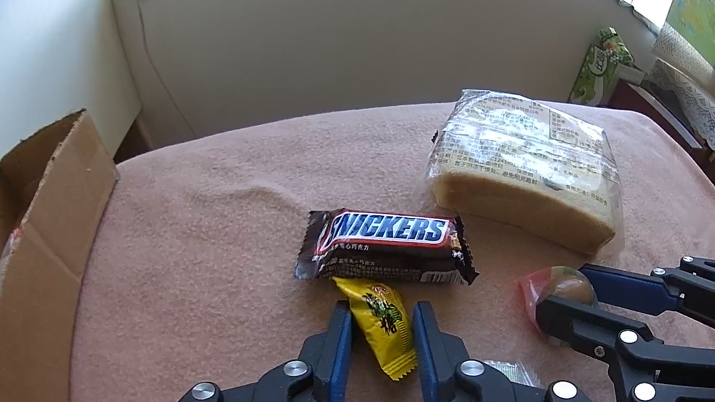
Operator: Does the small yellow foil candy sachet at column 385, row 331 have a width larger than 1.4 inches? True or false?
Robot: false
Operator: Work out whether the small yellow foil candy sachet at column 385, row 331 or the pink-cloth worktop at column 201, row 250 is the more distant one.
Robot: the pink-cloth worktop
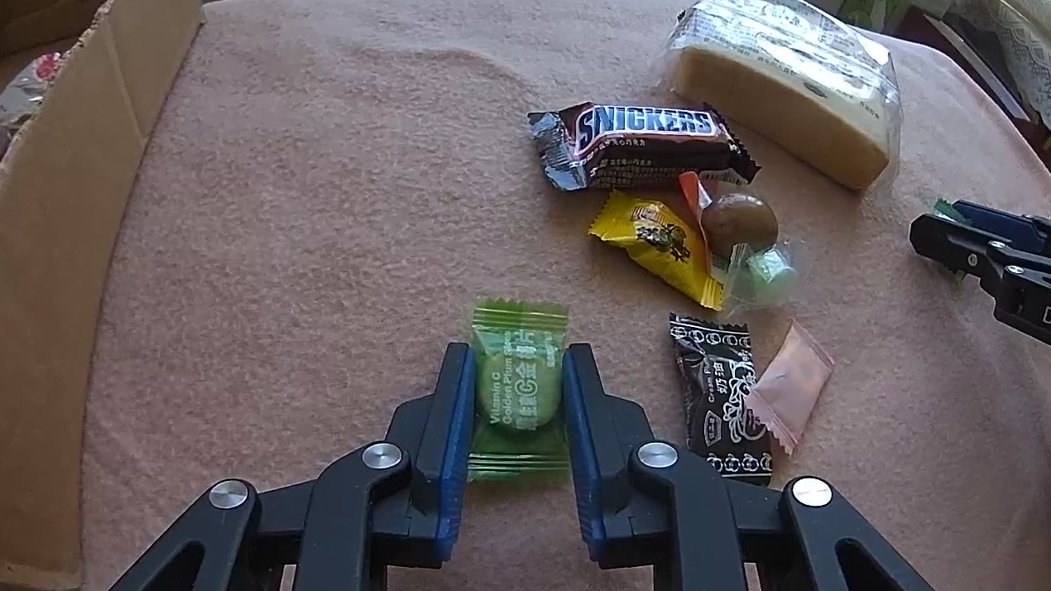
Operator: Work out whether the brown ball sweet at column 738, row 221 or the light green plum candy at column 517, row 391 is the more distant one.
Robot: the brown ball sweet
